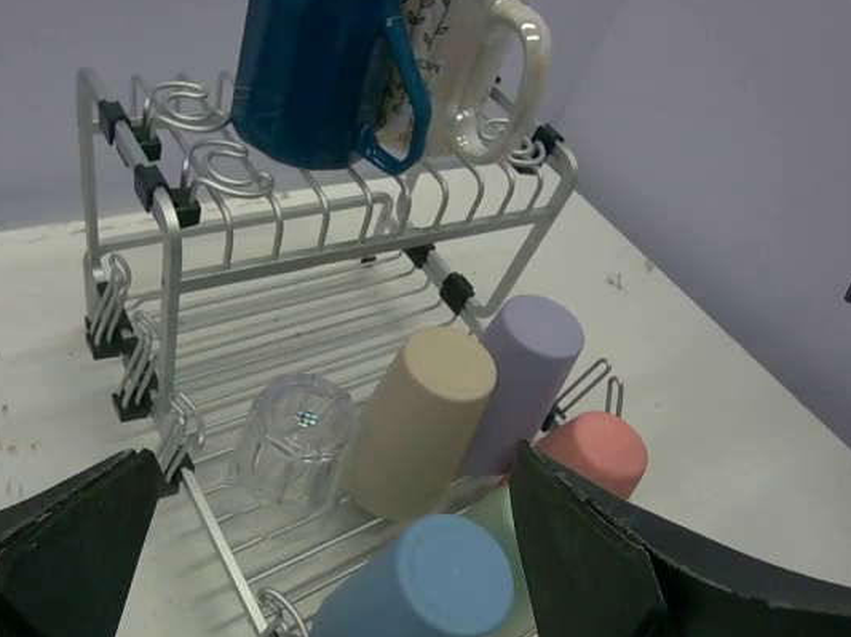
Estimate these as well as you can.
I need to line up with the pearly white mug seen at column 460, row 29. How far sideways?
For the pearly white mug seen at column 460, row 29: 65 millimetres to the right.

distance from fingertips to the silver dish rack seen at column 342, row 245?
Something like 257 millimetres.

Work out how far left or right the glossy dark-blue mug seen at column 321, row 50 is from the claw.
Just about 8 millimetres to the left.

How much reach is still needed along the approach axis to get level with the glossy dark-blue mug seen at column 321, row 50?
240 millimetres forward.

